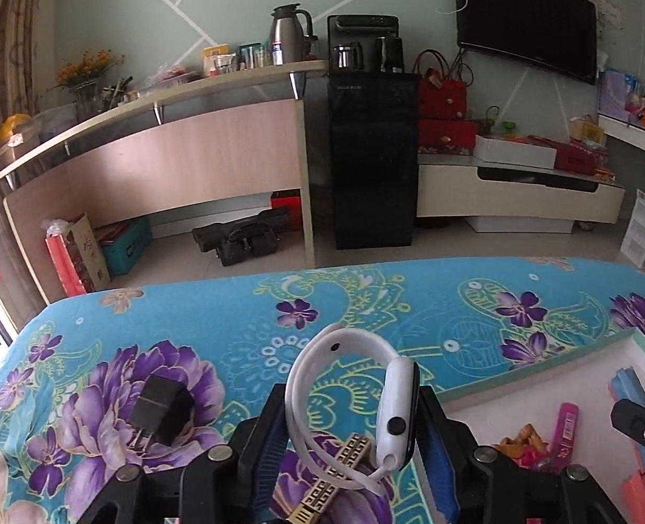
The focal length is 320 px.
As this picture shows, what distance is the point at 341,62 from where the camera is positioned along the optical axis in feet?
3.453

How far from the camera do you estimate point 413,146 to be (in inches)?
43.97

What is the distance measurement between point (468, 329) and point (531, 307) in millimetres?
92

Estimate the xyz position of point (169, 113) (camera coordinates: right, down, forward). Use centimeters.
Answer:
(-73.6, -73.3, 131.3)

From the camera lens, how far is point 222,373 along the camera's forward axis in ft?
0.887

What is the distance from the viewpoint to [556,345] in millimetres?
255

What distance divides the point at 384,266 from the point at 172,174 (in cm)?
123.7

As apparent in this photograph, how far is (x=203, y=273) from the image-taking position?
123.1cm

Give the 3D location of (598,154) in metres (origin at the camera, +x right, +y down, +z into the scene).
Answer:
(1.537, -0.696, 1.269)

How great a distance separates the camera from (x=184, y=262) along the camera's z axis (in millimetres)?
1338

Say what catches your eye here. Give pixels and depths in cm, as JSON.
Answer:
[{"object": "blue cloth", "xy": [218, 320], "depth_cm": 33.2}, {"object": "white watch", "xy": [398, 413], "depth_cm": 8.4}]

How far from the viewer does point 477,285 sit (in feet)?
1.117

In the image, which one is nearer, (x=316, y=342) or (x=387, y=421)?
(x=387, y=421)

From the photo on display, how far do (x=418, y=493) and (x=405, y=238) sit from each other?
3.924 ft

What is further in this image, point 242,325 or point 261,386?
point 242,325

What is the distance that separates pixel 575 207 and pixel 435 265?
57.90 inches

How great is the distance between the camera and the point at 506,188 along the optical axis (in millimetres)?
1215
